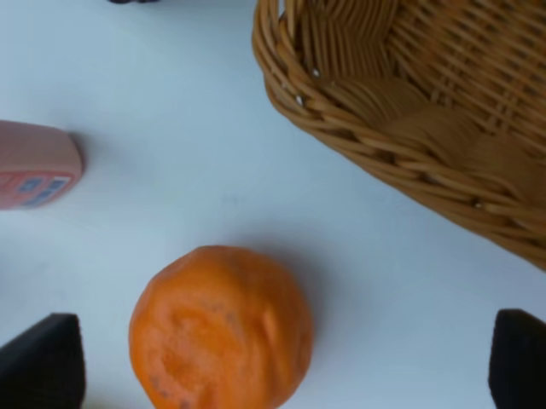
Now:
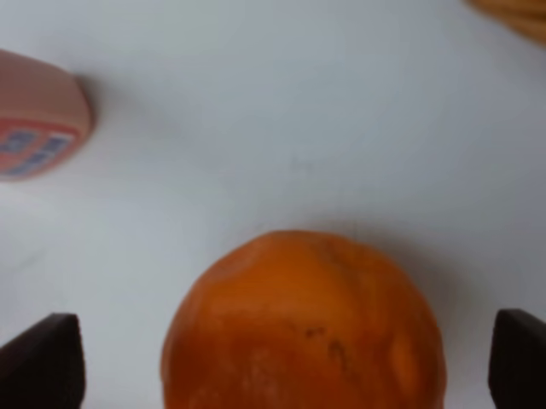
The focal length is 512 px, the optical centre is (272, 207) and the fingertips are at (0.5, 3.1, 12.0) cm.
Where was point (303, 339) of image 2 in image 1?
[211, 312]
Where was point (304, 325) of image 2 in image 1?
[212, 304]
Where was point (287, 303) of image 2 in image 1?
[202, 291]
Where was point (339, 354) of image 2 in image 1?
[231, 320]
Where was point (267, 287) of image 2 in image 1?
[191, 282]
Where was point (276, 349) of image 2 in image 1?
[195, 319]
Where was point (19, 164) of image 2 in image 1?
[31, 199]
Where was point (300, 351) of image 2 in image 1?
[209, 319]
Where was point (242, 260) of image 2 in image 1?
[178, 265]
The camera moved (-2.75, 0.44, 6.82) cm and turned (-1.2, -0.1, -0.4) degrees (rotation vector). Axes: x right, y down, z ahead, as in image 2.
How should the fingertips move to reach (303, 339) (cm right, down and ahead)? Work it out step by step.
Match in image 1: (211, 312)
Lens distortion: small
Without the rotation = (211, 312) rotated by (1.2, 0.1, 0.4) degrees = (211, 300)
Shift in x = 211 - 303 = -92 px
Pixels from centre = 211 - 272 = -61 px
Depth = (focal length * move right - pixels from centre * move ahead) / shift = (512 * (-2.75) - (-61) * 6.82) / (-92) = (-1408 - (-416.02)) / (-92) = -991.98 / (-92) = 10.8 cm
Right of the camera = (x - centre x) * depth / focal length = (303 - 272) * 10.8 / 512 = 0.7 cm
Down from the camera = (y - centre y) * depth / focal length = (339 - 207) * 10.8 / 512 = 2.8 cm
Offset = (right, down, depth) - fingertips = (0.7, 2.8, 10.8) - (0.5, 3.1, 12.0) = (0.2, -0.3, -1.2) cm
Is that point where the fingertips would close? yes
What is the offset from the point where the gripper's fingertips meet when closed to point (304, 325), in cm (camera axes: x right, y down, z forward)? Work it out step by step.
Match in image 1: (212, 304)
Lens distortion: small
Without the rotation = (212, 304) rotated by (1.2, 0.1, 0.4) degrees = (212, 292)
Shift in x = 212 - 304 = -92 px
Pixels from centre = 212 - 272 = -60 px
Depth = (focal length * move right - pixels from centre * move ahead) / shift = (512 * (-2.75) - (-60) * 6.82) / (-92) = (-1408 - (-409.2)) / (-92) = -998.8 / (-92) = 10.9 cm
Right of the camera = (x - centre x) * depth / focal length = (304 - 272) * 10.9 / 512 = 0.7 cm
Down from the camera = (y - centre y) * depth / focal length = (325 - 207) * 10.9 / 512 = 2.5 cm
Offset = (right, down, depth) - fingertips = (0.7, 2.5, 10.9) - (0.5, 3.1, 12.0) = (0.2, -0.6, -1.1) cm
Is that point where the fingertips would close? yes
